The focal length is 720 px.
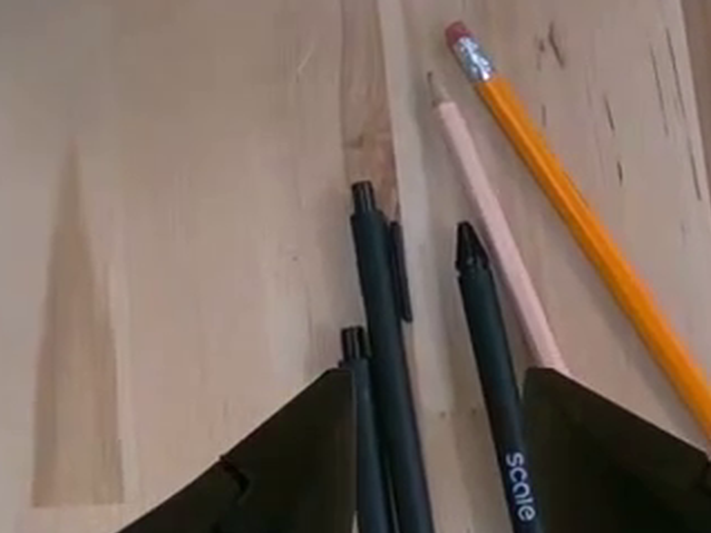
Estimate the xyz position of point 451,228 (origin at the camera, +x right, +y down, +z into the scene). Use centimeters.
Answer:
(2.9, -1.1, 21.5)

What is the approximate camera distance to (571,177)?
20.9cm

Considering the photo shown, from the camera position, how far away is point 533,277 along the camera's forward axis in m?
0.21

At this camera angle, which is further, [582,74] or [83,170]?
[83,170]

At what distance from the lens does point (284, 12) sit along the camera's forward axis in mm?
232

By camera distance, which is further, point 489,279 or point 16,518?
point 16,518

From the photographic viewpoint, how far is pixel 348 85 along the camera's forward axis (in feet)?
0.74

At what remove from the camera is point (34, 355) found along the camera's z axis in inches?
9.29

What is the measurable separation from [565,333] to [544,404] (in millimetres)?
118

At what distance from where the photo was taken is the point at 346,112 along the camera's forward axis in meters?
0.22

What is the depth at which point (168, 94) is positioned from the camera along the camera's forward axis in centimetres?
23.6

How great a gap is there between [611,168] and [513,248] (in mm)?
37

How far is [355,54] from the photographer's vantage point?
0.740 feet

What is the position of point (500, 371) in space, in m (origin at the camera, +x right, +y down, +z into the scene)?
(0.041, 0.029, 0.202)

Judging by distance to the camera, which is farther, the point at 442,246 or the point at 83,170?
the point at 83,170

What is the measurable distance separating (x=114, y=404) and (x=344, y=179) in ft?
0.33

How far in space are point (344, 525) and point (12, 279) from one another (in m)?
0.19
